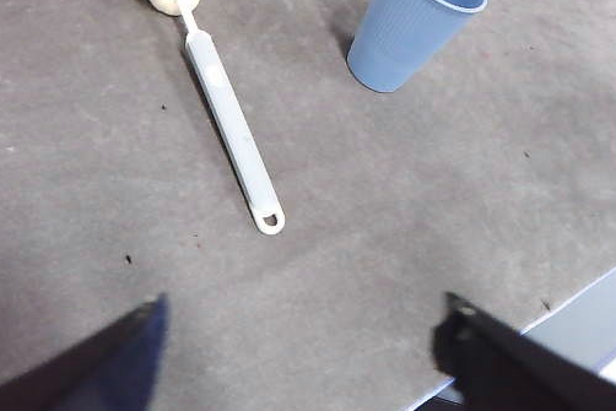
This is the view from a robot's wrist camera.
**Question:** If the camera photo were rotated 180 degrees, which side of the handle would the blue ribbed cup appear on: right or left?
**Answer:** left

**Question:** Should a gripper that must stay clear of the blue ribbed cup avoid moving right from the handle, as seen by the camera?
**Answer:** yes

